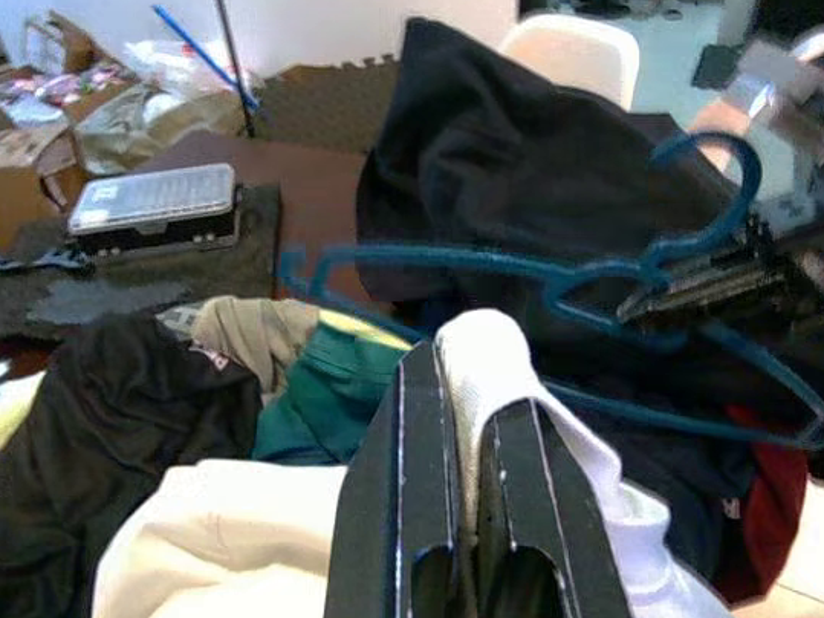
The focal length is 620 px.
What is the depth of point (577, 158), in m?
0.423
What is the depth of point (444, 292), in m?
0.449
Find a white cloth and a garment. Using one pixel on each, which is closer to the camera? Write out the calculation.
White cloth: at (483, 352), depth ≈ 9.4 cm
Garment: at (262, 334), depth ≈ 40.7 cm
Compare the depths: 9.4 < 40.7
Closer to the camera: white cloth
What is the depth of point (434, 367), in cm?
9.1
